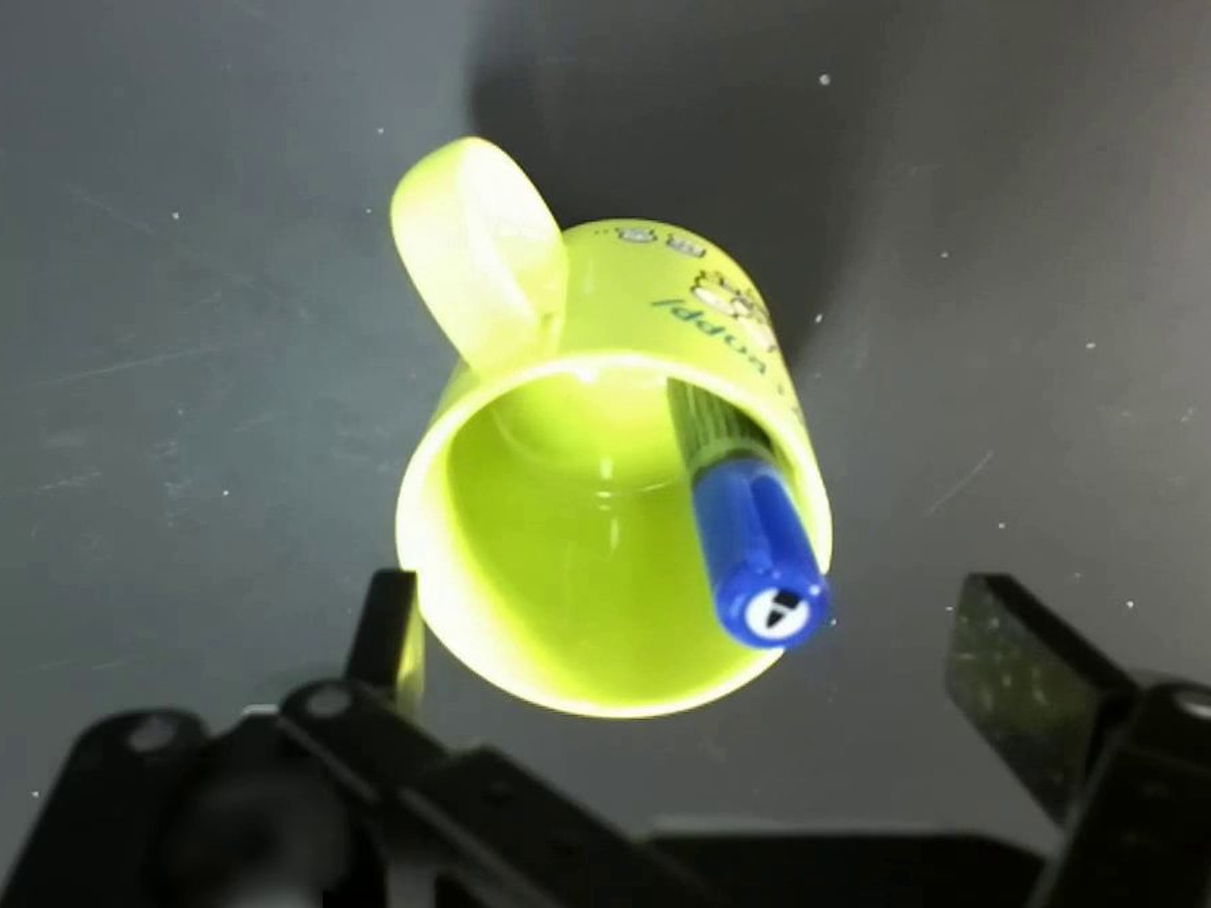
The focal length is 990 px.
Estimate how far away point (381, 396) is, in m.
0.294
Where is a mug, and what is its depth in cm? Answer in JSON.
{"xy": [601, 312], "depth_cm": 19.6}
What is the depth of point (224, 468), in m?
0.314
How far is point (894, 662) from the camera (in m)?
0.320
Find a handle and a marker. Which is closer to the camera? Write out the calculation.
Handle: at (475, 224), depth ≈ 19.0 cm
Marker: at (763, 569), depth ≈ 15.0 cm
Depths: 15.0 < 19.0
Answer: marker
